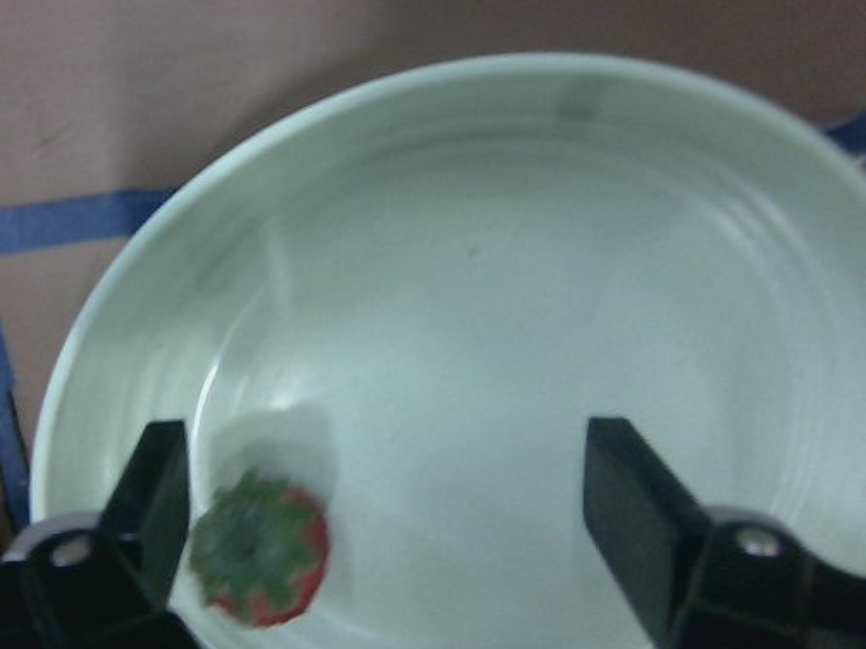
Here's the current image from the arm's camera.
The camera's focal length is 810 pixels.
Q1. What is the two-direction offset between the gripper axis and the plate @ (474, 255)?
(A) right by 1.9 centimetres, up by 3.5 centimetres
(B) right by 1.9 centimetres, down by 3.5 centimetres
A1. A

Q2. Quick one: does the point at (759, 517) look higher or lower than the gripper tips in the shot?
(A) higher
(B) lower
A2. B

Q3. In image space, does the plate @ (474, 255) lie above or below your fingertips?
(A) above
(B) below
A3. A

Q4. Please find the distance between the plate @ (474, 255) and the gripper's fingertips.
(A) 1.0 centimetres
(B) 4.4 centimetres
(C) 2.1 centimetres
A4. B

